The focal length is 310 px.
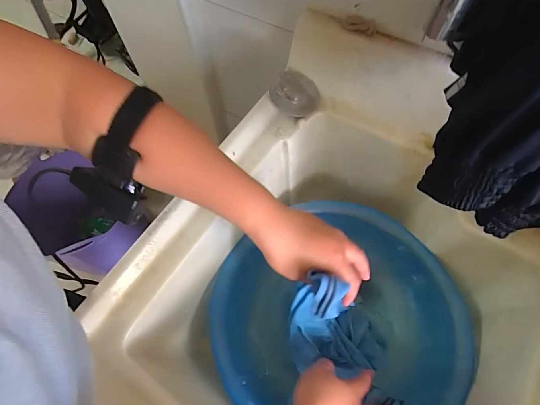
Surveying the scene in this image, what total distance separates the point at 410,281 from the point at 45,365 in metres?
0.455

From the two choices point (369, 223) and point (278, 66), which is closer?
point (369, 223)

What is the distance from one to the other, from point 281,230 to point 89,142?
0.586ft

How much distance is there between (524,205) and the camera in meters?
0.263

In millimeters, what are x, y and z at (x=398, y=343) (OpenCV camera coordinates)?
(185, 203, 449)

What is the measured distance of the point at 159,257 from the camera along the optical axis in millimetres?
407

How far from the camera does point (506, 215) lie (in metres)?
0.278

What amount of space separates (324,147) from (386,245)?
20.2 centimetres

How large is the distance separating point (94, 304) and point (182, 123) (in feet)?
0.823

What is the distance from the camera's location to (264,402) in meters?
0.409

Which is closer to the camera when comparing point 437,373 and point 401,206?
point 437,373

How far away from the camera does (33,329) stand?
0.199 m

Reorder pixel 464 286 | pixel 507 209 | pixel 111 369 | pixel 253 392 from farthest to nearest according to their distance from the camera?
pixel 464 286 → pixel 253 392 → pixel 111 369 → pixel 507 209

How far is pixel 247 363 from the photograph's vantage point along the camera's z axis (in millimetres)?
434

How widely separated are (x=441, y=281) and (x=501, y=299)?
0.082 m

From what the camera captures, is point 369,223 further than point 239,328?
Yes

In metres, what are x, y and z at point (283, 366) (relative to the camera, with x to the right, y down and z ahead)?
(0.018, 0.226, 0.430)

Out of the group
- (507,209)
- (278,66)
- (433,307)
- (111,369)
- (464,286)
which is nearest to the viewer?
(507,209)

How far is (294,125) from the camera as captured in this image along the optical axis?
49.7 cm

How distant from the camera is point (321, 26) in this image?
19.82 inches

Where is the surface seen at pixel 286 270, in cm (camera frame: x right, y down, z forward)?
(1.6, 6.6, 30.5)

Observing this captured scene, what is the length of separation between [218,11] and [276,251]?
517 millimetres

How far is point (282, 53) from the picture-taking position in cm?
59.8
